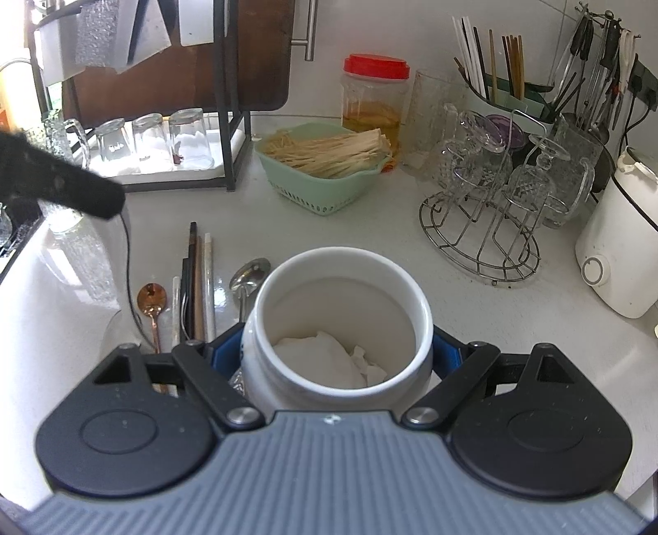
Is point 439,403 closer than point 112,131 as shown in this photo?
Yes

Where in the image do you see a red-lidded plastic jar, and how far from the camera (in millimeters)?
(376,95), 361 millimeters

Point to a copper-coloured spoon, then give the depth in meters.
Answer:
(152, 296), 0.236 meters

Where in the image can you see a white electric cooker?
(617, 255)

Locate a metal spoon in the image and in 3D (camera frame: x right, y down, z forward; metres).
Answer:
(249, 274), at (-0.078, 0.020, 0.271)

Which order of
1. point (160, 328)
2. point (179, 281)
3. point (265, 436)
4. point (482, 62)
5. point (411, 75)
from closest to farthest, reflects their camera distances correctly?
point (265, 436)
point (160, 328)
point (179, 281)
point (482, 62)
point (411, 75)

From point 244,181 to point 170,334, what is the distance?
23.5 centimetres

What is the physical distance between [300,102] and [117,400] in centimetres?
48.4

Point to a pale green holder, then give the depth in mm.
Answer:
[514,103], 357 mm

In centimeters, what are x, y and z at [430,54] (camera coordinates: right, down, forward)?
(15.0, -30.9, 38.3)

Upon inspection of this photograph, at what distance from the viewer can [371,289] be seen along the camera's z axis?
4.76 inches

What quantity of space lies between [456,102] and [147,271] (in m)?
0.437

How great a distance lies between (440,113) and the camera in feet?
1.231

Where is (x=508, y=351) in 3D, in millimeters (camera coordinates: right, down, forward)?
(157, 89, 231)

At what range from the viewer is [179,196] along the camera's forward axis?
355 millimetres

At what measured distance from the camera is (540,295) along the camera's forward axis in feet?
0.926

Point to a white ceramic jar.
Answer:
(424, 313)

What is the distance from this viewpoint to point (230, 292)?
0.257 meters

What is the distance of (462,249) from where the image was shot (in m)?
0.324

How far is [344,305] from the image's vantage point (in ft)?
0.418

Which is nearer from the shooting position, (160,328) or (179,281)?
(160,328)

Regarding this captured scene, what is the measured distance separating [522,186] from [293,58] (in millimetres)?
347

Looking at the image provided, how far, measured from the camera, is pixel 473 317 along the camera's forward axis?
0.258 meters
